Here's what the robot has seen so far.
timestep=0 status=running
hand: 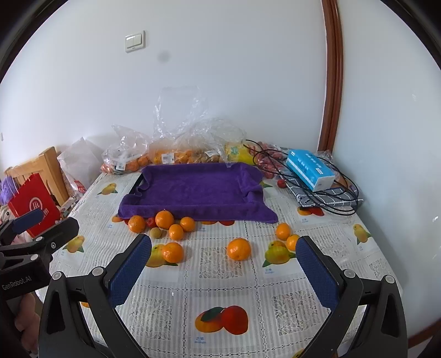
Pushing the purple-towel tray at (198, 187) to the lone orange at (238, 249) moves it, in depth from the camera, closer
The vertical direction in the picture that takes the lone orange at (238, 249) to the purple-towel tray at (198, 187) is up.
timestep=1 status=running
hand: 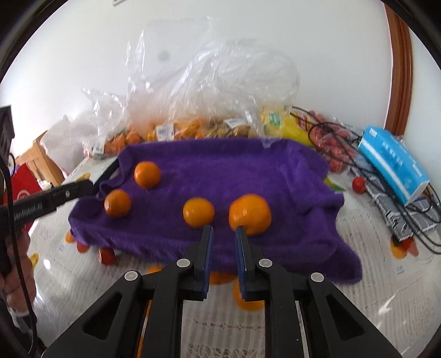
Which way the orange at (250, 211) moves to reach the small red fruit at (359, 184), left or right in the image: right.
